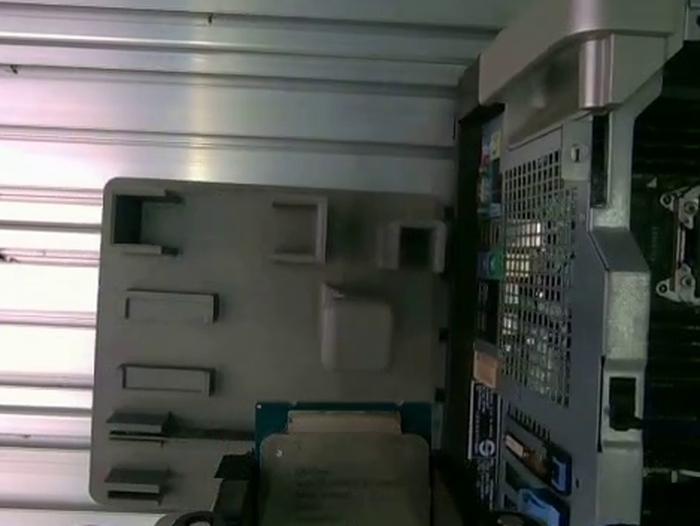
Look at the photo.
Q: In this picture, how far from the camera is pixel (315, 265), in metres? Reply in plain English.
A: The camera sees pixel (315, 265) at a depth of 0.376 metres.
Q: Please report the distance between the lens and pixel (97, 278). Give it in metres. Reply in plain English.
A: Pixel (97, 278) is at a depth of 0.368 metres.
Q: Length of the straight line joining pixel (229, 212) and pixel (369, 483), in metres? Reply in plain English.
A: Going straight from pixel (229, 212) to pixel (369, 483) covers 0.254 metres.
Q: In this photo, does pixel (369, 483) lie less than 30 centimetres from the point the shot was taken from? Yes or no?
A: yes
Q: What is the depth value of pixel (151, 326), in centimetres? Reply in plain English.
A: The camera sees pixel (151, 326) at a depth of 36.5 centimetres.
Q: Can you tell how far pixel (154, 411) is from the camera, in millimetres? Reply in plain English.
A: The camera is separated from pixel (154, 411) by 367 millimetres.
